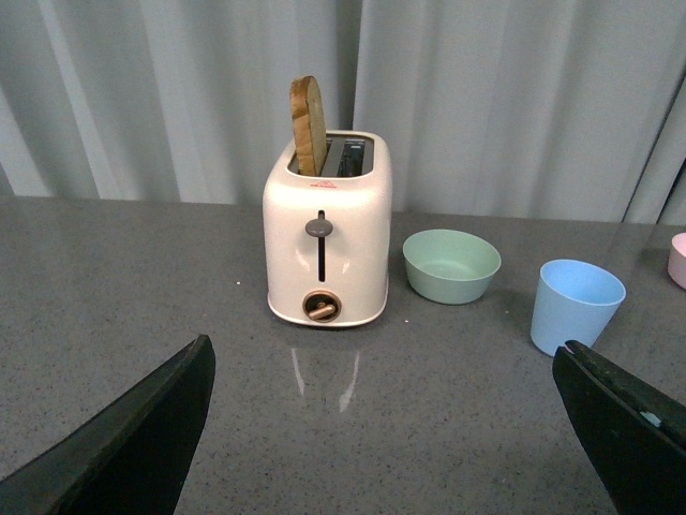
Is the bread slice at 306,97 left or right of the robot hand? Left.
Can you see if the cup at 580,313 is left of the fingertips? Nope.
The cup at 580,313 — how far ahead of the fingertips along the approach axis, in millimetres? 242 millimetres.
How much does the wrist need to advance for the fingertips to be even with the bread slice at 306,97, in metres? 0.360 metres.
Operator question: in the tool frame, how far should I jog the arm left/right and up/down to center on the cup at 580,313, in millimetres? Right: 213 millimetres; down: 169 millimetres.
